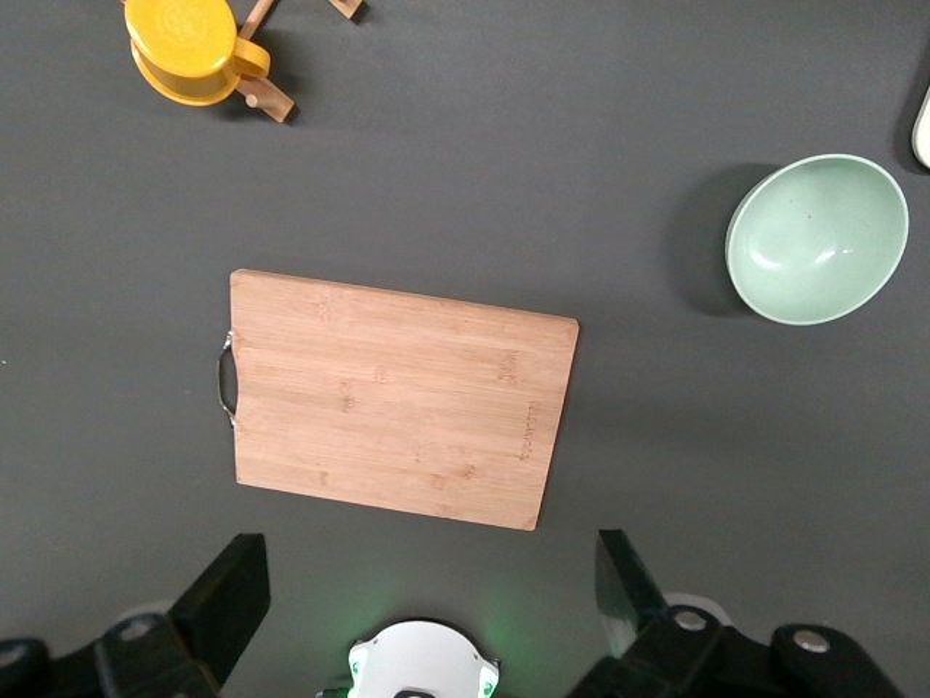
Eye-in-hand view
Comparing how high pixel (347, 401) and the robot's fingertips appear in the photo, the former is higher.
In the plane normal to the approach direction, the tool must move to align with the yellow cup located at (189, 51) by 7 in to the left and 10 in up.
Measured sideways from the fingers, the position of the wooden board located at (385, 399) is 3 in to the left.
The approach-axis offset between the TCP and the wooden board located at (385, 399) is 16 in.
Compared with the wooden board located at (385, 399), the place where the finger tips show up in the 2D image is lower.
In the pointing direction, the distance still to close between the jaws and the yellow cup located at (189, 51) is 9 in.
